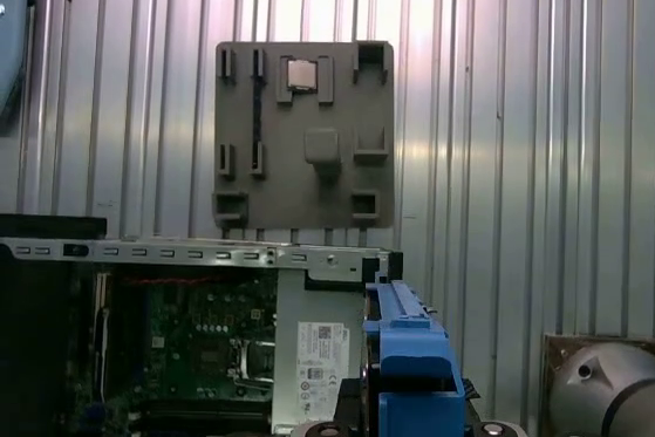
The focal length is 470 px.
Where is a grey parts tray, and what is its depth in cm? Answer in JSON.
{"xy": [302, 109], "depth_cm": 53.9}
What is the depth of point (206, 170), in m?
0.541
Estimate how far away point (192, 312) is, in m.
0.518
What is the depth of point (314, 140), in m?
0.400
